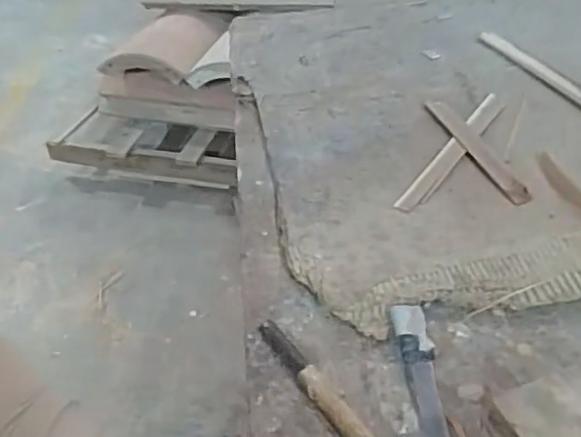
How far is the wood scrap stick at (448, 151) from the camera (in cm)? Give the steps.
Edge pixels: (498, 99), (402, 211)
Physical span: about 16.1 cm
Span in the image = sqrt((498 - 402)^2 + (211 - 99)^2) = 148 px
Focal length: about 590 px
Distance from the camera = focal length * physical span / span in the image = 590 * 16.1 / 148 = 64.2 cm
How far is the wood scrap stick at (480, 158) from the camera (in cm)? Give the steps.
Edge pixels: (435, 101), (526, 203)
Physical span: about 14.7 cm
Span in the image = sqrt((526 - 435)^2 + (203 - 101)^2) = 137 px
Distance from the camera = focal length * physical span / span in the image = 590 * 14.7 / 137 = 63.3 cm
